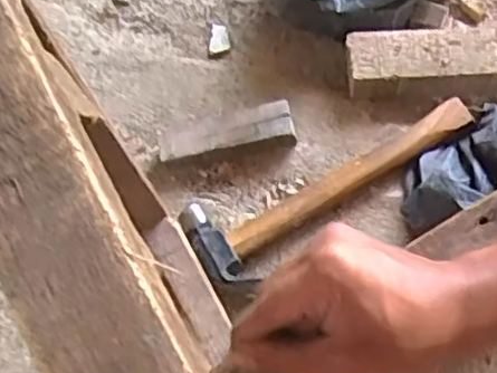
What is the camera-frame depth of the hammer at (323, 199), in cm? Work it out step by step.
Edges: (185, 236), (472, 120)
Actual size across the view ≈ 25.1 cm
Size in the image = √((472 − 185)² + (236 − 120)²) = 310 px
Focal length ≈ 700 px
Distance = focal length × actual size ÷ size in the image = 700 × 25.1 ÷ 310 = 56.7 cm
